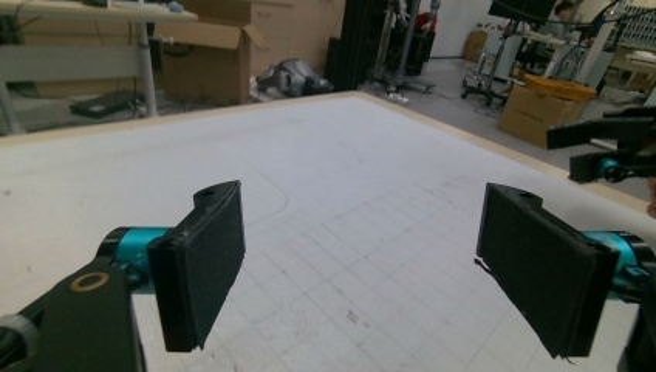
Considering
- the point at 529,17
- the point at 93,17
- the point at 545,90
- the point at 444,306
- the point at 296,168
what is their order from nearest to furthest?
the point at 444,306 → the point at 296,168 → the point at 93,17 → the point at 545,90 → the point at 529,17

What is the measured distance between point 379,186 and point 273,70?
2443 mm

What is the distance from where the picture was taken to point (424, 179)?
15.08 inches

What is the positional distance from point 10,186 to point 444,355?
34.8 centimetres

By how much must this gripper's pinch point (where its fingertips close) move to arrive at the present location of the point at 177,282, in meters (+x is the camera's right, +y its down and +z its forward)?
(-0.039, 0.011, -0.049)

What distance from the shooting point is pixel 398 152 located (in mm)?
440

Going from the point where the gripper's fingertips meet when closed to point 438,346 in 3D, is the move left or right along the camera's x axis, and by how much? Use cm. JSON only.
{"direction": "right", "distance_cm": 5.6}

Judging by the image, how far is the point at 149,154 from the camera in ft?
1.138

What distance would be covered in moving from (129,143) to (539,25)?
3704mm

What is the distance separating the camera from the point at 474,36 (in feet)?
14.995

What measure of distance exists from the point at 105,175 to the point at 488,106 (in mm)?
3546

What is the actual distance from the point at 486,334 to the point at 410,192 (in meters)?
0.167

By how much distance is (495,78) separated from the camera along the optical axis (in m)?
3.764

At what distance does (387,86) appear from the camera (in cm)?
328.3

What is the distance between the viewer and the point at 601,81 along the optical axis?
2875mm

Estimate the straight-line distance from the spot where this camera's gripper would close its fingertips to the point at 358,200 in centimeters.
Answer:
21.2

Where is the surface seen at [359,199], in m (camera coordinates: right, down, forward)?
(0.030, 0.013, 0.326)

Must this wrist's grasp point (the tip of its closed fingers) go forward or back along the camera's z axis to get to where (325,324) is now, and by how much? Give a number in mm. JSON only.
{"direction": "forward", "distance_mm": 87}

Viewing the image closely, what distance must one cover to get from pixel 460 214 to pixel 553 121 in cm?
254.0

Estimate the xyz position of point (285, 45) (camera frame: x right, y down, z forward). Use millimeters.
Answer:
(-359, -1172, 2805)

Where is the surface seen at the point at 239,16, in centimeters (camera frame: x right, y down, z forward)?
(-60.6, -115.1, 226.9)

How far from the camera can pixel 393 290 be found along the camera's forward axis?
0.231 metres

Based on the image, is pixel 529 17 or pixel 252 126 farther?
pixel 529 17

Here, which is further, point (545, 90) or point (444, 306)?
point (545, 90)

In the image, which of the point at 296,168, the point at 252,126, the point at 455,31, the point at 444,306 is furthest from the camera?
the point at 455,31

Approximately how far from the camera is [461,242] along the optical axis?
28.8 cm

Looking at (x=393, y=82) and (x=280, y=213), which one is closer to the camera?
(x=280, y=213)
